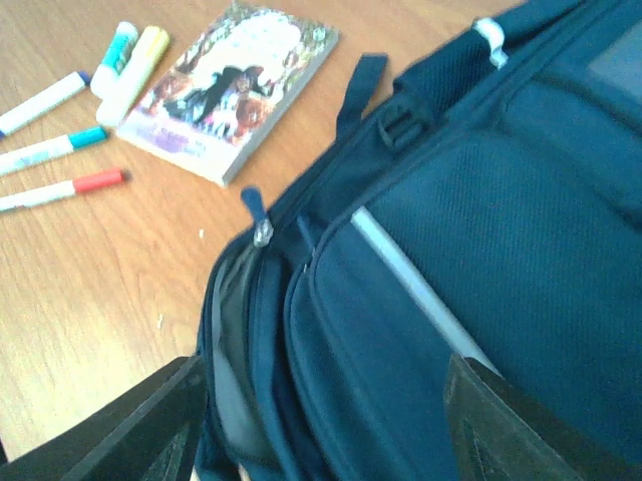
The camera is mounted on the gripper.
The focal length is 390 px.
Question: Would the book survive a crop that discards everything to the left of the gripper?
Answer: no

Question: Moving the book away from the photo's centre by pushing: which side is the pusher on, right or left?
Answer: right

